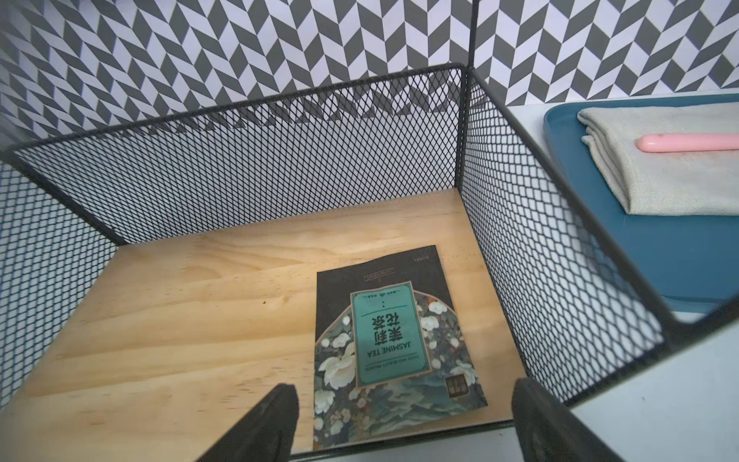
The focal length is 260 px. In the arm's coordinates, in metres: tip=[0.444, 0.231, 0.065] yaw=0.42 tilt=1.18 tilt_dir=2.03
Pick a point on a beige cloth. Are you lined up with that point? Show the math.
Beige cloth: at (671, 183)
Spot straight below the gripper: (395, 413)
Error right in the image ≈ 0.214 m
Error up in the image ≈ 0.136 m
Image right, in the arm's axes = (cos(yaw), sin(yaw)) = (cos(0.42), sin(0.42)) = (0.913, 0.408)
Image up, in the arm's axes = (-sin(yaw), cos(yaw)) = (-0.408, 0.913)
Move = error right * image right + error up * image up = 0.214 * (0.913, 0.408) + 0.136 * (-0.408, 0.913) = (0.140, 0.211) m
Goal = tip + move = (0.444, 0.231) + (0.140, 0.211) = (0.584, 0.442) m
Distance to move = sqrt(0.140^2 + 0.211^2) = 0.253 m
Lined up (within 0.02 m)? 0.253 >= 0.02, so no
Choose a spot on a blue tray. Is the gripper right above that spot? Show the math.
Blue tray: at (683, 251)
Spot straight below the gripper: (395, 413)
Error right in the image ≈ 0.193 m
Error up in the image ≈ 0.084 m
Image right, in the arm's axes = (cos(yaw), sin(yaw)) = (cos(0.42), sin(0.42)) = (0.913, 0.408)
Image up, in the arm's axes = (-sin(yaw), cos(yaw)) = (-0.408, 0.913)
Move = error right * image right + error up * image up = 0.193 * (0.913, 0.408) + 0.084 * (-0.408, 0.913) = (0.142, 0.155) m
Goal = tip + move = (0.444, 0.231) + (0.142, 0.155) = (0.586, 0.386) m
Distance to move = sqrt(0.142^2 + 0.155^2) = 0.210 m
Lined up (within 0.02 m)? 0.210 >= 0.02, so no
